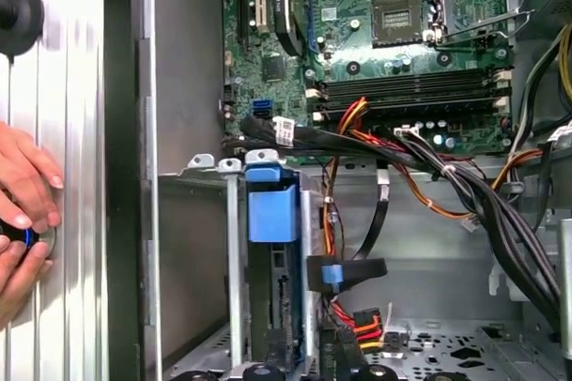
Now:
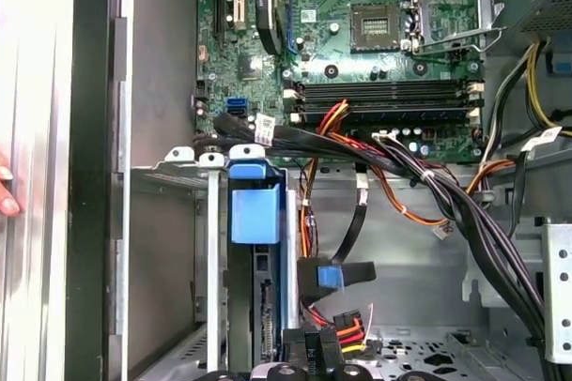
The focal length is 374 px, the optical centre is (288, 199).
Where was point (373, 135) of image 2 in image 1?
[395, 130]
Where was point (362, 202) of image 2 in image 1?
[383, 197]
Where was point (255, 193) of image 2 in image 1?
[270, 195]
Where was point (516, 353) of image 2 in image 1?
[548, 348]
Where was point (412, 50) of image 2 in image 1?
[435, 40]
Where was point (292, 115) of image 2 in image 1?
[314, 114]
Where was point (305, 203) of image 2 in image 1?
[327, 200]
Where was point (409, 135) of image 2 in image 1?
[433, 128]
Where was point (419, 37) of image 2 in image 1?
[442, 26]
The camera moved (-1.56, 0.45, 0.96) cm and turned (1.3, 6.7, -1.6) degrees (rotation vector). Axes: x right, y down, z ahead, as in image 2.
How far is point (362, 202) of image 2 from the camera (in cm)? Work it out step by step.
In image 1: (383, 197)
Lens distortion: small
With the camera's turn undone = (383, 197) rotated by (-1.3, -6.7, 1.6) degrees = (338, 207)
Shift in x = 338 - 362 = -24 px
Pixels from centre = 338 - 288 = 50 px
Depth = (focal length * move right - pixels from centre * move ahead) / shift = (374 * (-1.56) - 50 * 0.96) / (-24) = (-583.44 - 48) / (-24) = -631.44 / (-24) = 26.3 cm
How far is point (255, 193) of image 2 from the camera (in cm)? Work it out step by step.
In image 1: (270, 195)
Lens distortion: small
With the camera's turn undone = (270, 195) rotated by (-1.3, -6.7, 1.6) degrees = (226, 202)
Shift in x = 226 - 255 = -29 px
Pixels from centre = 226 - 288 = -62 px
Depth = (focal length * move right - pixels from centre * move ahead) / shift = (374 * (-1.56) - (-62) * 0.96) / (-29) = (-583.44 - (-59.52)) / (-29) = -523.92 / (-29) = 18.1 cm
